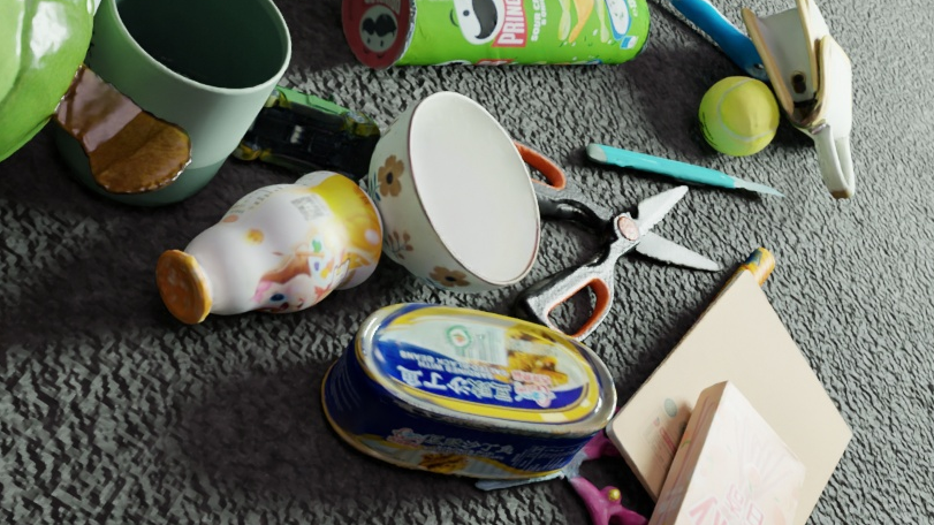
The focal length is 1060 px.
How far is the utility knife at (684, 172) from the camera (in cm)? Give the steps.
Opposite edges: (584, 150), (781, 193)
Physical size across the view ≈ 15.5 cm
Size in the image = √((781 - 584)² + (193 - 150)²) = 202 px
Depth = focal length · physical size / size in the image = 1060 · 15.5 / 202 = 81.3 cm
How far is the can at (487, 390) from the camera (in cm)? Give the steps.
Opposite edges: (325, 375), (612, 416)
Physical size across the view ≈ 15.0 cm
Size in the image = √((612 - 325)² + (416 - 375)²) = 290 px
Depth = focal length · physical size / size in the image = 1060 · 15.0 / 290 = 54.8 cm
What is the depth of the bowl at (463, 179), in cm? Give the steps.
Opposite edges: (453, 91), (453, 289)
Physical size across the view ≈ 11.1 cm
Size in the image = 289 - 91 = 198 px
Depth = focal length · physical size / size in the image = 1060 · 11.1 / 198 = 59.4 cm
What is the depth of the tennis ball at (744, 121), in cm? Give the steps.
Opposite edges: (698, 116), (779, 116)
Physical size across the view ≈ 6.6 cm
Size in the image = 779 - 698 = 81 px
Depth = focal length · physical size / size in the image = 1060 · 6.6 / 81 = 86.4 cm
